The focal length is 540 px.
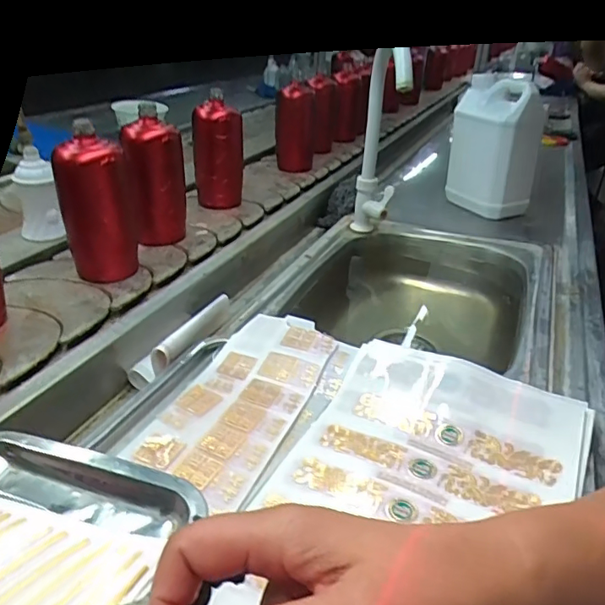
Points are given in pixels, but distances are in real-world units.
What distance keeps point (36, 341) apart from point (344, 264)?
0.51 meters

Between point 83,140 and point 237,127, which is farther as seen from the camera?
point 237,127

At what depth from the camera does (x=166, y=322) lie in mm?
699

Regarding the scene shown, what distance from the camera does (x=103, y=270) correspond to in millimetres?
682

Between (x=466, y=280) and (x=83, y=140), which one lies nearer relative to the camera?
(x=83, y=140)

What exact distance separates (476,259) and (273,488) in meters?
0.60

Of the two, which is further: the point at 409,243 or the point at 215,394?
the point at 409,243

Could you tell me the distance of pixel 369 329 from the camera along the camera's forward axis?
95.2cm

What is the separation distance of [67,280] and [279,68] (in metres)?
2.16

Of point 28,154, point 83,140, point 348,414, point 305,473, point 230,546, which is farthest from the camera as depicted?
point 28,154

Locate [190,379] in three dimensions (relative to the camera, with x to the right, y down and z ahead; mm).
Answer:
(-109, 75, 524)

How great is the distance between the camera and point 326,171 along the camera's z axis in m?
1.22

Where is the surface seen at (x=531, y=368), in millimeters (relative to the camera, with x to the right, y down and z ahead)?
(237, 68, 557)

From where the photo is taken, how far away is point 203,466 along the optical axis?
431 millimetres

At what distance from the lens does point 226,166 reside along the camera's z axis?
0.91 m

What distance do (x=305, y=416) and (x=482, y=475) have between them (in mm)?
159

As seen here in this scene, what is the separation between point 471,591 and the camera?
0.18m

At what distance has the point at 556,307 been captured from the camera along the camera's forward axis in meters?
0.69

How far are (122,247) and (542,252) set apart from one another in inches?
24.78

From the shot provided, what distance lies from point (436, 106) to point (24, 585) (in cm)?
199.7

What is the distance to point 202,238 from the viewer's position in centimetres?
82.5

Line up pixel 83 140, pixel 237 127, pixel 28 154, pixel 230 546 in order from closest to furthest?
1. pixel 230 546
2. pixel 83 140
3. pixel 28 154
4. pixel 237 127

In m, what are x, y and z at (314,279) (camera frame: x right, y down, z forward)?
(0.021, -0.039, 0.907)
